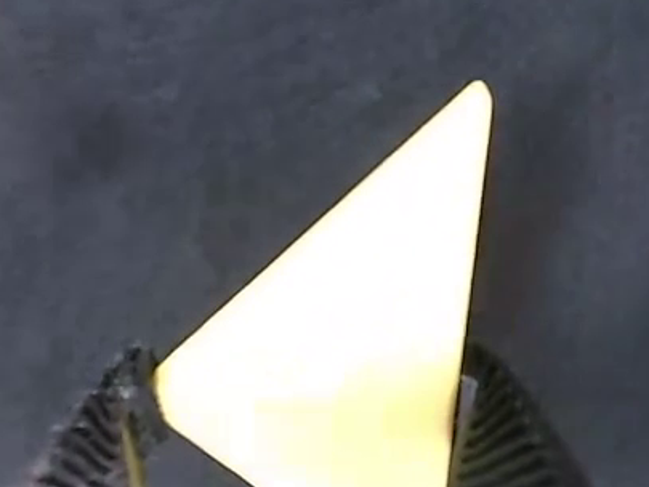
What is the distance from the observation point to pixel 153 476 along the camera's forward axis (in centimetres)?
16.7

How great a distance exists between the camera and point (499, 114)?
0.118 m

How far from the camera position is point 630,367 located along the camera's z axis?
140mm

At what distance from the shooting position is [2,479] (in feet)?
0.568

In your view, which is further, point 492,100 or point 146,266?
point 146,266

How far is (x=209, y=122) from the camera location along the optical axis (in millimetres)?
124

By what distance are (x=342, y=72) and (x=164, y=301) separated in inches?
2.28

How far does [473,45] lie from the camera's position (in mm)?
113

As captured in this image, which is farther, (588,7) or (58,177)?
(58,177)

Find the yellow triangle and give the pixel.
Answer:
(356, 287)

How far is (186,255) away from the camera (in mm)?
137

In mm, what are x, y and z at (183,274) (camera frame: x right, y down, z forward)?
(-27, 6, 139)

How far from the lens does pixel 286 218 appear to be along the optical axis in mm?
131

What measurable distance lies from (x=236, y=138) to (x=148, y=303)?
1.59 inches

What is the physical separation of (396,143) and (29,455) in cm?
11.4

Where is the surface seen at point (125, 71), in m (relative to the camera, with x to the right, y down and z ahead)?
(-0.033, -0.028, 0.121)

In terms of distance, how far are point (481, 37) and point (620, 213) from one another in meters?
0.039
